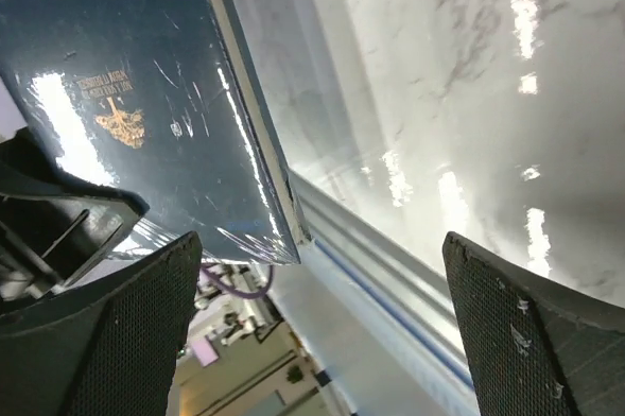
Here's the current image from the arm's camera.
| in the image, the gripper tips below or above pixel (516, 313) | above |
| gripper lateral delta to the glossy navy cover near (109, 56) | left by 9.7 cm |
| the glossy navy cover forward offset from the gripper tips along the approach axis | 8.6 cm |
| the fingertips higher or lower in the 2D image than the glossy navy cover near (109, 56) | lower |
